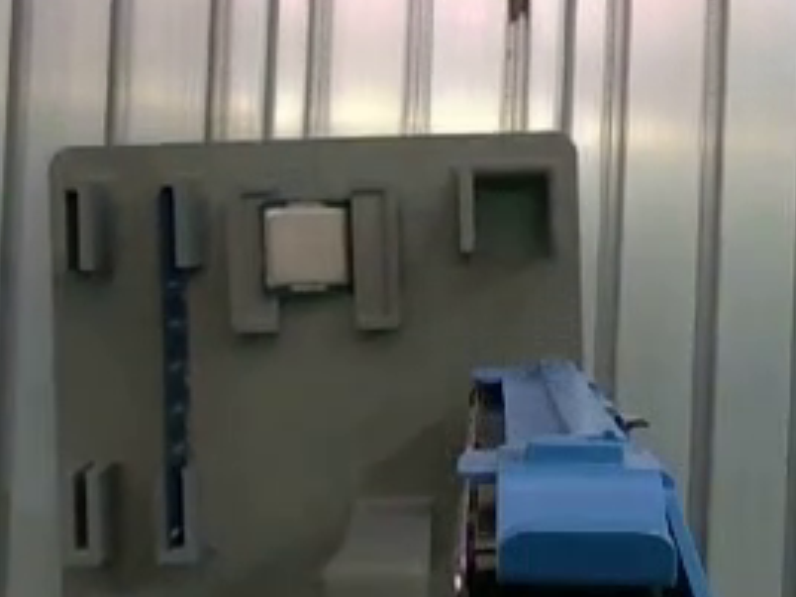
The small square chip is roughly 3.2 centimeters across.
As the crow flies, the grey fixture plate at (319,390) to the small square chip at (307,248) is 5.6 centimeters.
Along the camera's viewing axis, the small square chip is 45.4 centimeters out.
